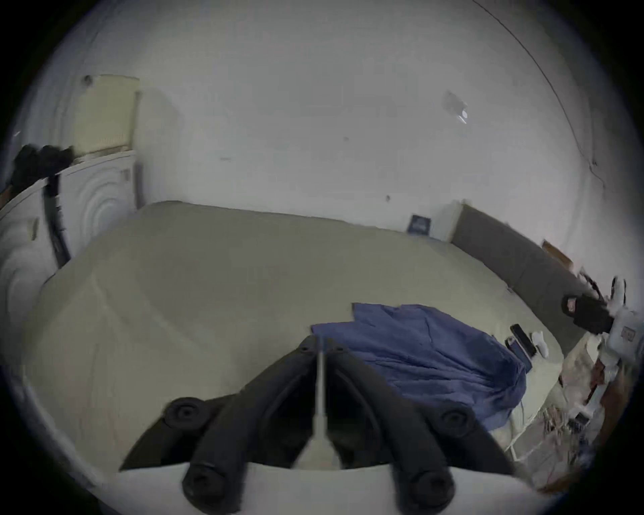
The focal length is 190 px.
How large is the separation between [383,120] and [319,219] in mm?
682

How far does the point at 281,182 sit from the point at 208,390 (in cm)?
97.2

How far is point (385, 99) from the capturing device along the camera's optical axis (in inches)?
30.45

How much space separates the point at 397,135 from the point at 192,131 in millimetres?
1162

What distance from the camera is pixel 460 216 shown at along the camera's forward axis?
110.9 cm

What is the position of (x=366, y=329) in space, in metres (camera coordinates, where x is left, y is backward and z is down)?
(-0.094, -0.383, 0.152)

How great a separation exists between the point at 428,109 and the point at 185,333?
148.0 cm

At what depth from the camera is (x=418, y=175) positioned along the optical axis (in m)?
1.028

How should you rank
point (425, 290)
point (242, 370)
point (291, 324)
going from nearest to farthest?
point (242, 370)
point (291, 324)
point (425, 290)

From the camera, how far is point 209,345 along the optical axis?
0.927ft

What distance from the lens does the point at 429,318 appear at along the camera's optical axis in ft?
1.415

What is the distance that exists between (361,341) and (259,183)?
3.061 ft

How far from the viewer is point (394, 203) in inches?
43.66

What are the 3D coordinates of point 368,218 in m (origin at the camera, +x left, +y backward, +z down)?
(-0.287, -1.139, -0.247)

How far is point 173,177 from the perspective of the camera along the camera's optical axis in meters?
0.831

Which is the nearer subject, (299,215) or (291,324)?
(291,324)

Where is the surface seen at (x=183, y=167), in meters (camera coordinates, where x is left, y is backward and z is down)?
(0.796, -0.817, -0.522)

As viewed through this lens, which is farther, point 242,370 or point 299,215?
point 299,215

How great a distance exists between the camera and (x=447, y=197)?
1121 mm

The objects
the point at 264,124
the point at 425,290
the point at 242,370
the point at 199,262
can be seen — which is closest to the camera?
the point at 242,370

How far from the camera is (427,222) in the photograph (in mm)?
1202

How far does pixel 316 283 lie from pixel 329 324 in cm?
15.0

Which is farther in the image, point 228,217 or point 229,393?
point 228,217
